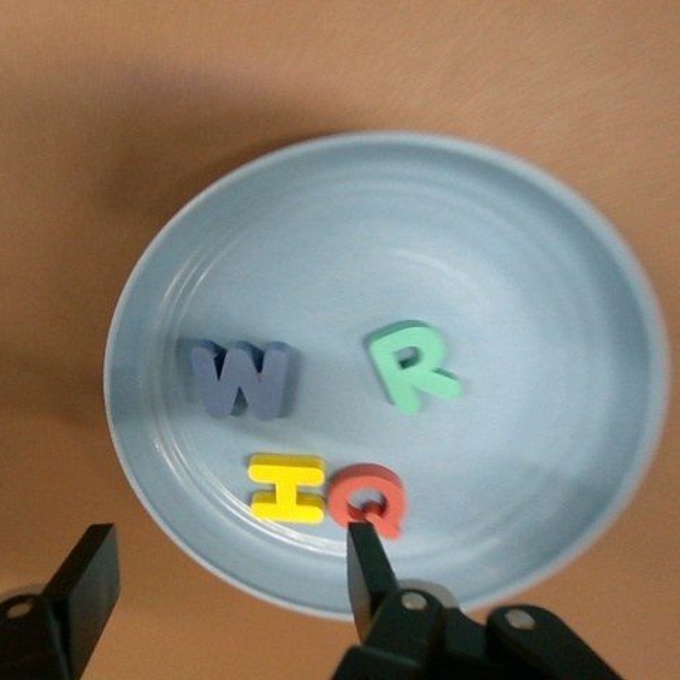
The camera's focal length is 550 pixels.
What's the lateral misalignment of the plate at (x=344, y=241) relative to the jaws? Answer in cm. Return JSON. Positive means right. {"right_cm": 4}
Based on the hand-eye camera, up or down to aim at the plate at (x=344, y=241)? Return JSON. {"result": "up"}
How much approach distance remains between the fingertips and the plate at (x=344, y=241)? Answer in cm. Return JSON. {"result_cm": 4}
